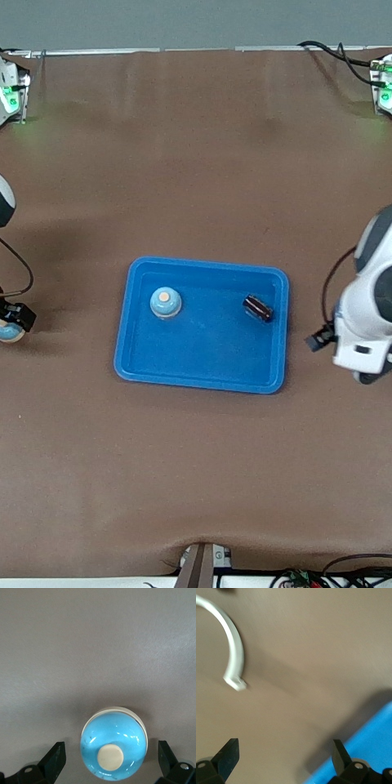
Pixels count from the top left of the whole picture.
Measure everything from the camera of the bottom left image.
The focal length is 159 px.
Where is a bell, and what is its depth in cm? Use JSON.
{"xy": [113, 749], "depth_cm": 12.1}
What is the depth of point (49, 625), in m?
0.159
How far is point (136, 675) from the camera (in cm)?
15.6
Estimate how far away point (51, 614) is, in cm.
15.8
